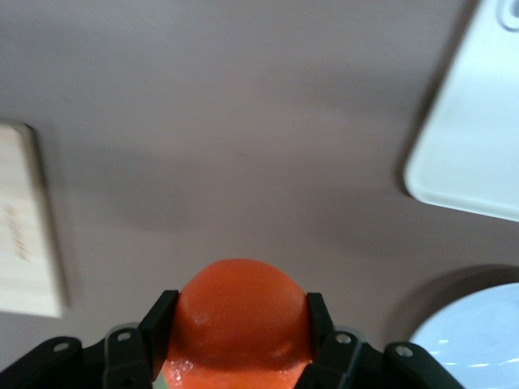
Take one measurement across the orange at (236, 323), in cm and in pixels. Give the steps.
Real size ~ 5.9 cm
Endpoints: (173, 323), (308, 323)
Size in the image = 308 - 173 = 135 px
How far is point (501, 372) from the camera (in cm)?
41.8
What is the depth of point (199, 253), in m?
0.358
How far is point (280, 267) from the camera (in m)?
0.364
